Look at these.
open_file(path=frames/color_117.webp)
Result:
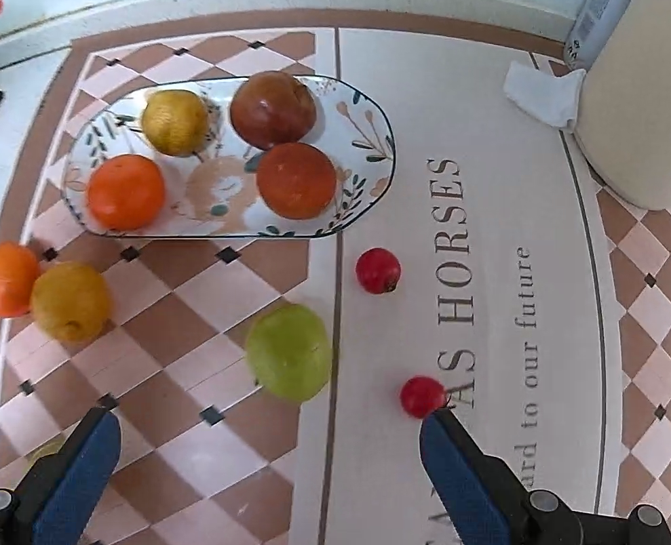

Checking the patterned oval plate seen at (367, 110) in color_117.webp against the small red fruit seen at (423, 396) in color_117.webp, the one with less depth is the small red fruit.
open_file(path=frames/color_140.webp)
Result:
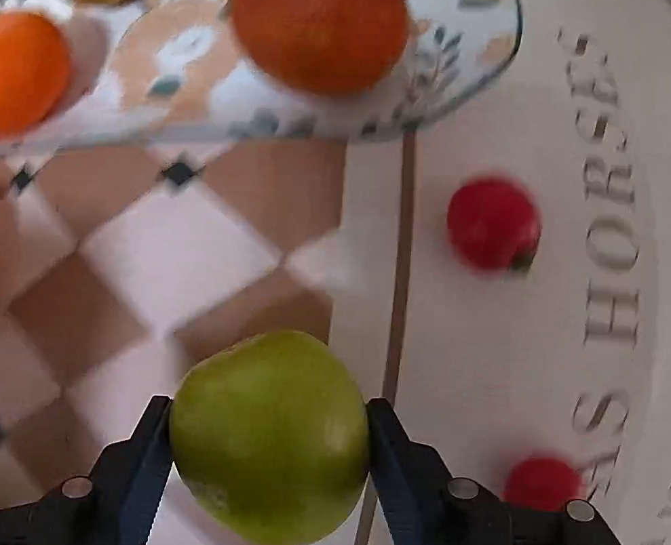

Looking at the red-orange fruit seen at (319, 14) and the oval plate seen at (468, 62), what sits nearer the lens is the red-orange fruit.
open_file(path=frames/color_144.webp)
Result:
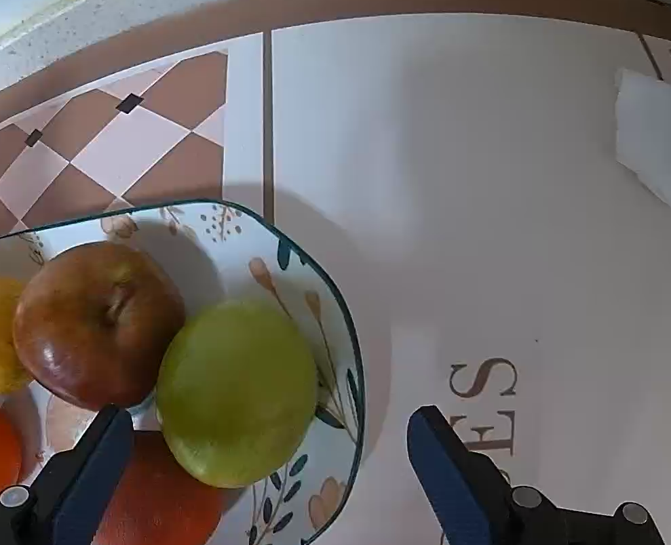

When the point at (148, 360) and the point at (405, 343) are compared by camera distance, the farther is the point at (405, 343).
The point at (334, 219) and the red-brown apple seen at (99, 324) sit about 4.1 in from each other.
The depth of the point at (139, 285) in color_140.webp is 5.6 in.
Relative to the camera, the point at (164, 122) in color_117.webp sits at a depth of 11.3 in.
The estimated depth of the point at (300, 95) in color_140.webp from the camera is 5.3 in.
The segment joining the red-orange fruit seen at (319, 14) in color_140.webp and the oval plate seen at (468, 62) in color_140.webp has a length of 2.3 in.
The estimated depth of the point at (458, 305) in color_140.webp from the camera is 5.5 in.
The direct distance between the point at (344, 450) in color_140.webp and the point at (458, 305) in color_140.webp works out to 2.9 in.
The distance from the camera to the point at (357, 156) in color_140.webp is 5.8 in.
